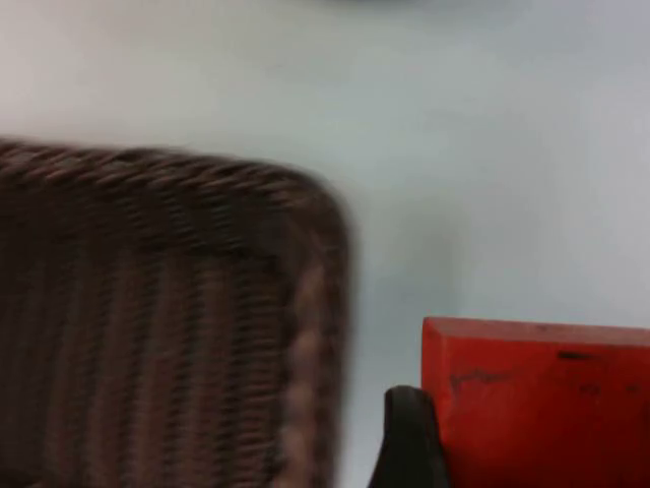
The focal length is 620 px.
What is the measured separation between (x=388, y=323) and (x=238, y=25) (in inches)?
7.55

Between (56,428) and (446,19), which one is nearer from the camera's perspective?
(56,428)

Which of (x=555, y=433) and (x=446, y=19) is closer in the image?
(x=555, y=433)

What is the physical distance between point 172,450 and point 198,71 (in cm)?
20.6

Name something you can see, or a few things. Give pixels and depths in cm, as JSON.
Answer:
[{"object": "red cube", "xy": [538, 402], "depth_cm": 9.2}]

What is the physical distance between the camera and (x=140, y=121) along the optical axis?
350 mm

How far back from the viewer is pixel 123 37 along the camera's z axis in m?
0.364

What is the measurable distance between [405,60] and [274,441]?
0.695 feet

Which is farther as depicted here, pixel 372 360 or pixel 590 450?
pixel 372 360

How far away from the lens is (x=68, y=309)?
318 millimetres

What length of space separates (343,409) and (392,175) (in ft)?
0.402

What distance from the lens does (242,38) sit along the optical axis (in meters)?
0.355

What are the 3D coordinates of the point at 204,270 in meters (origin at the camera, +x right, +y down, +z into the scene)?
(-0.060, 0.005, 0.314)

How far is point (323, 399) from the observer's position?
0.244 m

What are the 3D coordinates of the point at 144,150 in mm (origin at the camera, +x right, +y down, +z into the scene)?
(-79, -49, 275)

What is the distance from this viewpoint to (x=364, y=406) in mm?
299

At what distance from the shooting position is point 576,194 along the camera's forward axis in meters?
0.312

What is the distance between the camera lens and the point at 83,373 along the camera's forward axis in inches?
12.20
